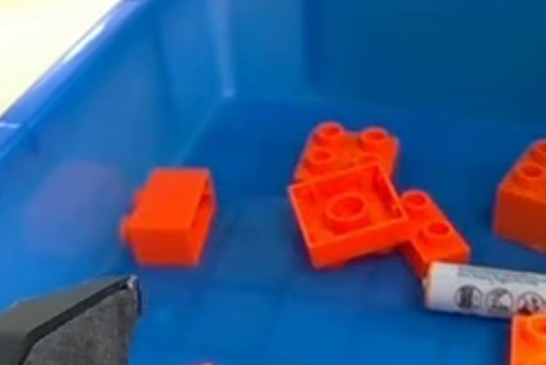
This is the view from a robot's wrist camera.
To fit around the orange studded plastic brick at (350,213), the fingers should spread 3.1 cm.
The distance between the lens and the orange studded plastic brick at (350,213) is 26.9 cm.
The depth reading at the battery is 24.0 cm.
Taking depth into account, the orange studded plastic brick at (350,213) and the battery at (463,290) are 4.8 cm apart.
